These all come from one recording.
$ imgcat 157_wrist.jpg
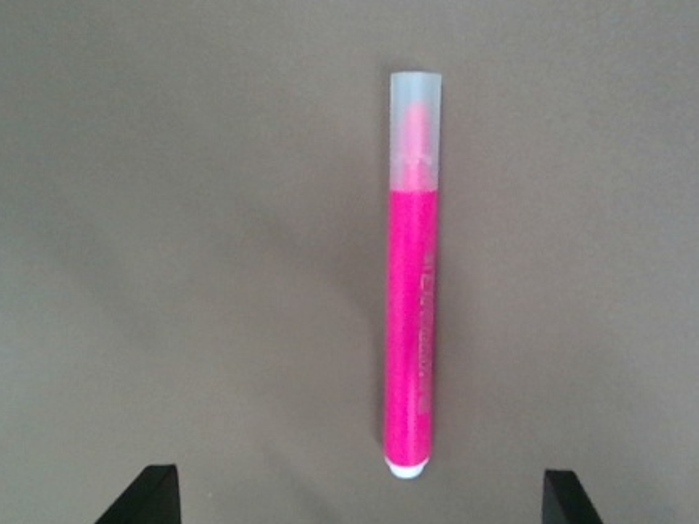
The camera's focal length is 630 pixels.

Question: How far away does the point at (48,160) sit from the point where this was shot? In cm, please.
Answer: approx. 22.5 centimeters

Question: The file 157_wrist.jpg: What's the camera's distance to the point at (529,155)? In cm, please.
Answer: approx. 18.9 centimeters

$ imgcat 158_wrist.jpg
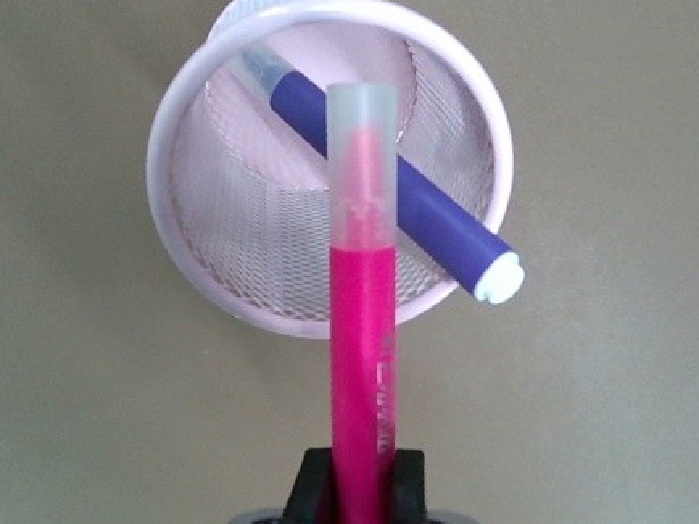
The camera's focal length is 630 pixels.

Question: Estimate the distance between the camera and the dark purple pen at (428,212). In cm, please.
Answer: approx. 15.3 centimeters

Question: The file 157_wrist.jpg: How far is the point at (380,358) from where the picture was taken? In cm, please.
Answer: approx. 21.3 centimeters

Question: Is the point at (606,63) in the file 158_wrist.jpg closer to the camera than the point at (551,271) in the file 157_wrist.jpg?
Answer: no

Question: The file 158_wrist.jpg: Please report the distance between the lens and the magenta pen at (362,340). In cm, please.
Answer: approx. 13.7 centimeters

